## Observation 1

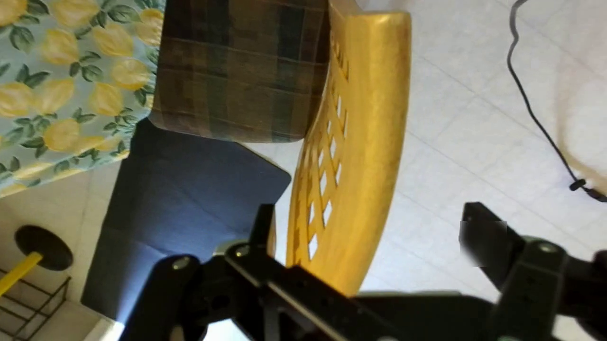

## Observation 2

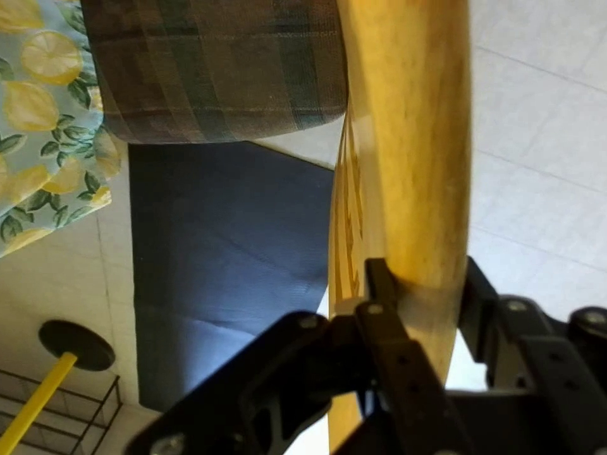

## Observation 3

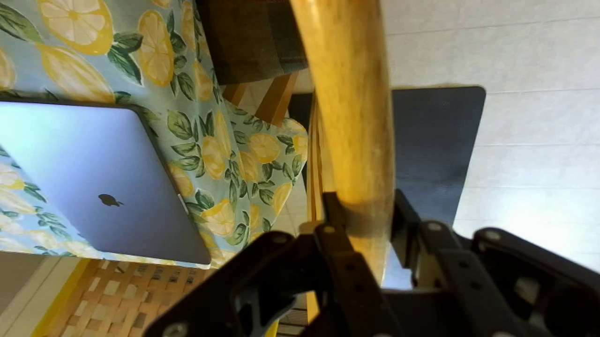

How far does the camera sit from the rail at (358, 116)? approx. 11.9 cm
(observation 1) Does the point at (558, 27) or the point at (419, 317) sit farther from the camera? the point at (558, 27)
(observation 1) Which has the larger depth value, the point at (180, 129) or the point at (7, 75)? the point at (180, 129)
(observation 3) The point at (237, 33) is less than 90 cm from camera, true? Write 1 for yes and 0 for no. 1
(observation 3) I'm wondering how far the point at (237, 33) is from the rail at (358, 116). approx. 52.3 cm
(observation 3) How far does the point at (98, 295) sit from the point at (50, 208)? approx. 47.1 cm
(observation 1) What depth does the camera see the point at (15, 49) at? approx. 56.7 cm
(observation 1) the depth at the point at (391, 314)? approx. 8.9 cm
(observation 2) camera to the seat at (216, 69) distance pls approx. 66.7 cm
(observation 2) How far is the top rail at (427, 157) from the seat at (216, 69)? approx. 60.5 cm
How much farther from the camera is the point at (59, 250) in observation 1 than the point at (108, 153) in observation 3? 166.5 cm
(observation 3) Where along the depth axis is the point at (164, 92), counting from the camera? approx. 41.4 cm
